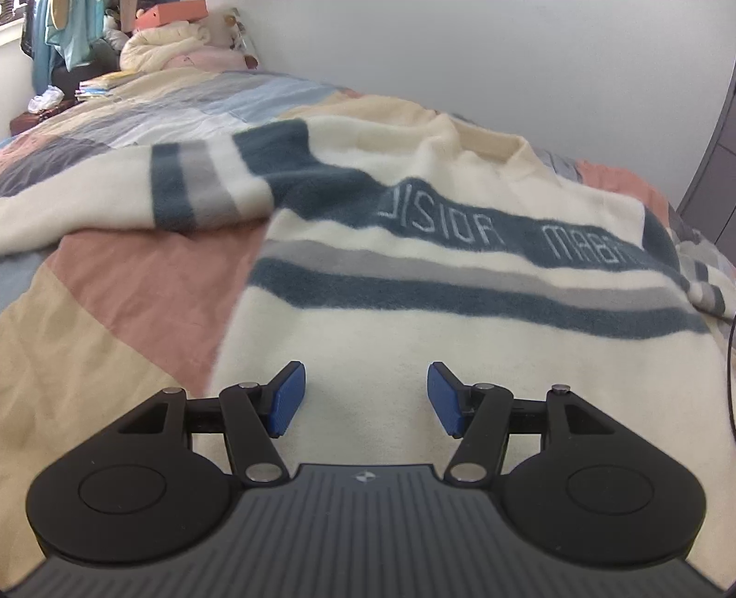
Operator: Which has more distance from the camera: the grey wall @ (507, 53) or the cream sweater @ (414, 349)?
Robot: grey wall
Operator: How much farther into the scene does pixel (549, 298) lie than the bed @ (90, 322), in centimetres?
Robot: 6.4
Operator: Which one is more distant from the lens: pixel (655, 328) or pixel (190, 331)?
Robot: pixel (655, 328)
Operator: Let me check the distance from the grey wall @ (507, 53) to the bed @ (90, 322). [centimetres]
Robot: 170.7
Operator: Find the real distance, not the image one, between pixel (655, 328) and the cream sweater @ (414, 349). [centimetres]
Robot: 23.2
